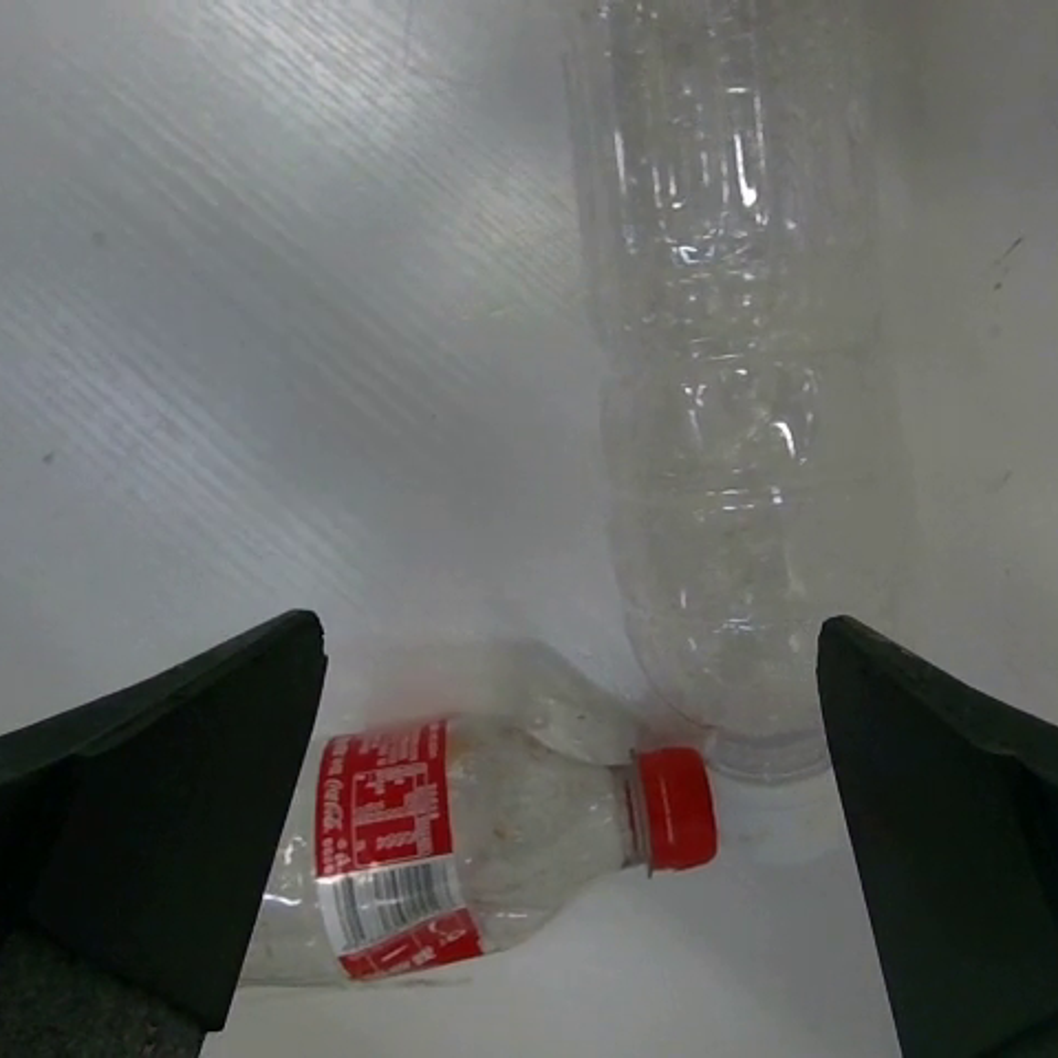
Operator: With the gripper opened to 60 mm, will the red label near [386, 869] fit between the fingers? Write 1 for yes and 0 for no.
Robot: 1
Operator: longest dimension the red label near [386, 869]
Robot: 5.6 cm.
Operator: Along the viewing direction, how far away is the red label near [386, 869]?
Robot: 19.1 cm.
